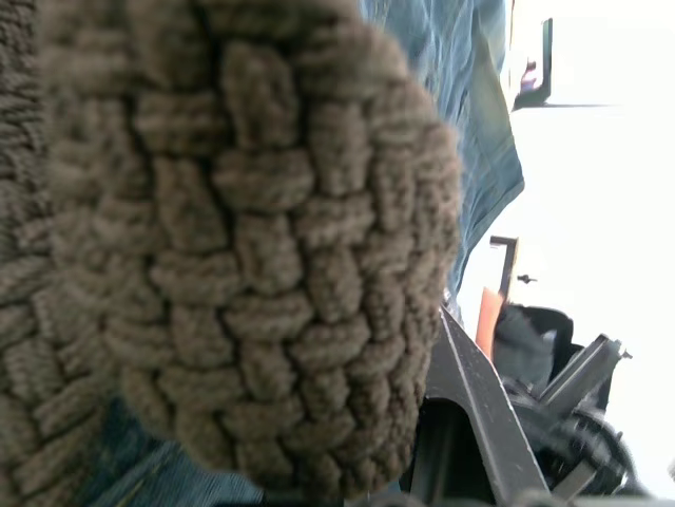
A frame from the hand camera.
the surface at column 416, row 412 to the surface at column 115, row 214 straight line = 1.9 in
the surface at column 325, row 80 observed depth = 1.7 in
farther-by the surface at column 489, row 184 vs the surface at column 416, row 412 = 14.8 in
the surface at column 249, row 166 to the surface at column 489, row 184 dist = 17.0 in
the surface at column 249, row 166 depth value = 1.8 in
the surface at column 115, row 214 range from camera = 1.9 in
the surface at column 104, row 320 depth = 2.0 in
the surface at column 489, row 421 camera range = 2.4 in
